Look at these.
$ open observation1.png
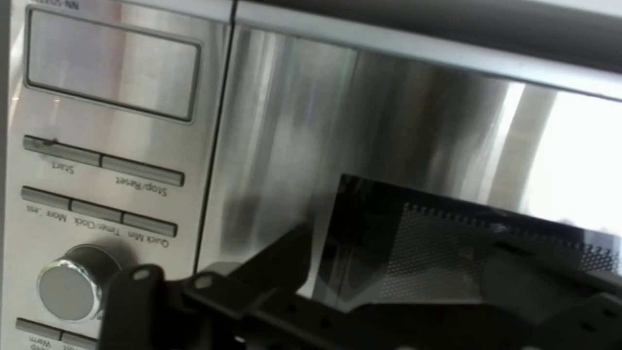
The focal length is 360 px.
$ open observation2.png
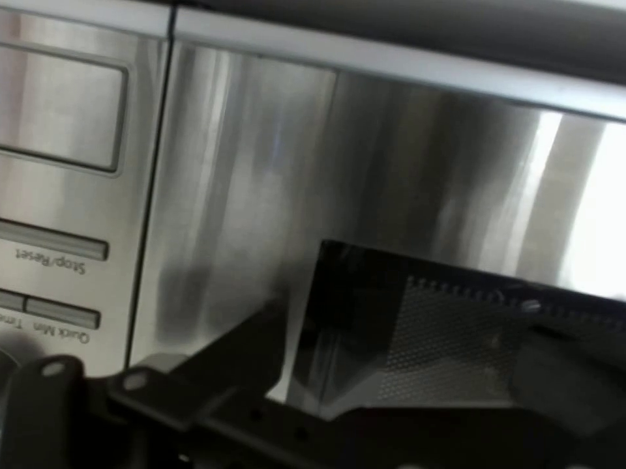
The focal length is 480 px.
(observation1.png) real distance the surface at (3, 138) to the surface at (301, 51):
12.6 cm
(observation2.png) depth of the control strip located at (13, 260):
13.6 cm
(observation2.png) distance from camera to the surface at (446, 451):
8.3 cm
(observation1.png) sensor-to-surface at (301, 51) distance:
12.5 cm
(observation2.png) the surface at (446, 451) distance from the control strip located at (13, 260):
12.6 cm
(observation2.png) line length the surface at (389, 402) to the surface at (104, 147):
11.1 cm
